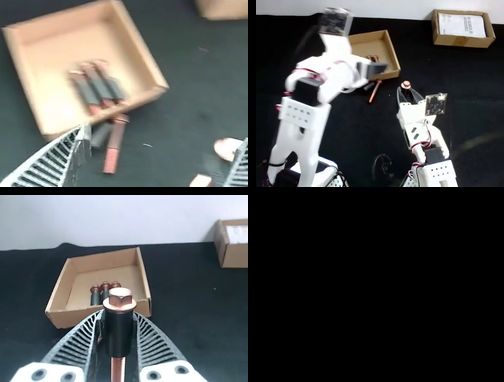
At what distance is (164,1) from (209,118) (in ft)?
0.647

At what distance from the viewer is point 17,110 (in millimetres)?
311

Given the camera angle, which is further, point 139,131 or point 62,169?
point 139,131

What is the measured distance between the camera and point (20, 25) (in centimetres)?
30.7

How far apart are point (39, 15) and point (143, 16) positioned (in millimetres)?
155

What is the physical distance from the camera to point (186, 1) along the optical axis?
0.425m

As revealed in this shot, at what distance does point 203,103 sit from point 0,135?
0.266 metres

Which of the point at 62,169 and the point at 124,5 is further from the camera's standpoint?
the point at 124,5

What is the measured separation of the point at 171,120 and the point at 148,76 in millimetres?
68

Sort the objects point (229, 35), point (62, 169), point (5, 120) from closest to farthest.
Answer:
point (62, 169), point (5, 120), point (229, 35)

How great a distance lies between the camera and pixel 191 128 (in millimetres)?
349

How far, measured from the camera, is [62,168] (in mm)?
96

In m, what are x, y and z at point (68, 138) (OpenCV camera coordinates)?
(-0.025, 0.020, 0.114)

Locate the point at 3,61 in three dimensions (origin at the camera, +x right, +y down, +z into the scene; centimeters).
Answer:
(-15.6, -4.2, 32.8)

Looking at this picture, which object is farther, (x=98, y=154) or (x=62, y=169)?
(x=98, y=154)

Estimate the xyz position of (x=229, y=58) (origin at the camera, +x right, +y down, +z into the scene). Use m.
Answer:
(0.161, -0.054, 0.401)

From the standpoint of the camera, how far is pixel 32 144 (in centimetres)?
30.0

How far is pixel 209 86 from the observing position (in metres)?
0.377

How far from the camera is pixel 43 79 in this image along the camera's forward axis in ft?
1.058

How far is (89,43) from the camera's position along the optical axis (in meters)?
0.355

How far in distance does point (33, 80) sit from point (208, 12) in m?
0.282

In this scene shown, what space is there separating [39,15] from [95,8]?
0.269ft

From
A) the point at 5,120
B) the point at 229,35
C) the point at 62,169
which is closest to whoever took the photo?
the point at 62,169
